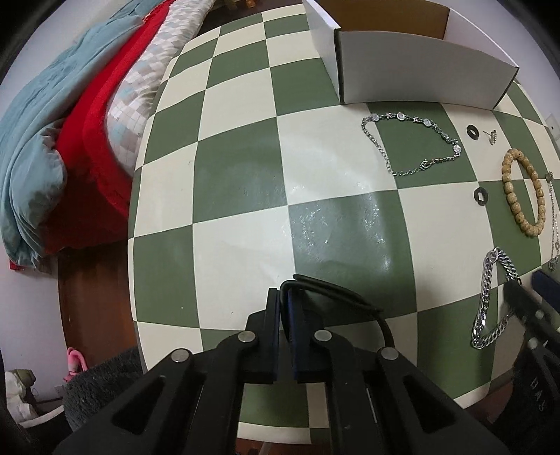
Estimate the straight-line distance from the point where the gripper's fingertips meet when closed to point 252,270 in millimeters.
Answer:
24

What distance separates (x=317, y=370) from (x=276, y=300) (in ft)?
0.16

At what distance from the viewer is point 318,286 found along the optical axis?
0.388ft

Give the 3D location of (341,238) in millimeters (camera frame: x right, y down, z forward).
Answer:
(36, 1, 126)

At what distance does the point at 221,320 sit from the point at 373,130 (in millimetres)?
172

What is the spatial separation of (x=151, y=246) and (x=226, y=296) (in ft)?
0.28

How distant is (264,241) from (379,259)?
0.238ft

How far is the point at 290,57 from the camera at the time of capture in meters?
0.17

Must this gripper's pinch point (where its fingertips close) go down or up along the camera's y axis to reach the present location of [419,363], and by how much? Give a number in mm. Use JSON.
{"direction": "down", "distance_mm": 46}

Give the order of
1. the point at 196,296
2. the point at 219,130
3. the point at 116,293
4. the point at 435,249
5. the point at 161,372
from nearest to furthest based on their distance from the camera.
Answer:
1. the point at 161,372
2. the point at 435,249
3. the point at 196,296
4. the point at 219,130
5. the point at 116,293

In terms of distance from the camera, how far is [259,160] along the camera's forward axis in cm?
14.8

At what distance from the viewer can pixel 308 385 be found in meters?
0.11

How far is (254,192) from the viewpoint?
14.4 cm

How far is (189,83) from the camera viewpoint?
195 millimetres

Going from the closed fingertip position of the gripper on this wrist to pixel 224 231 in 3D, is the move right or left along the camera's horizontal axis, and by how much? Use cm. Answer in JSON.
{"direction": "left", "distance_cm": 4.0}

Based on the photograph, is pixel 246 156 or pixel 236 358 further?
pixel 246 156

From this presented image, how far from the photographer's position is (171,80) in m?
0.21

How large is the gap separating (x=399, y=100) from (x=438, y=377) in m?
0.21

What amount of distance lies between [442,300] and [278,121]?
6.82 inches

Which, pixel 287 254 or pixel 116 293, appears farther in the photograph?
pixel 116 293

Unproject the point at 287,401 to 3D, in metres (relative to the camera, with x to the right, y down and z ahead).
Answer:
(0.004, 0.111, 0.114)

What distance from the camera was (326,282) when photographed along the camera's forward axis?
0.396 feet

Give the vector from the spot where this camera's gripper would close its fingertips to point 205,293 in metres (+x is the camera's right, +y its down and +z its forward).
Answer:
(-0.053, 0.005, 0.010)

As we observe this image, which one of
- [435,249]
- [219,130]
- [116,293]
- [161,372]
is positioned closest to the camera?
[161,372]

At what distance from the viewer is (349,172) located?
0.13 m

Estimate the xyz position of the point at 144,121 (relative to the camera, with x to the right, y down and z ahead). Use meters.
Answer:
(-0.196, -0.166, 0.228)

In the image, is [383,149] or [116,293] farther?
[116,293]
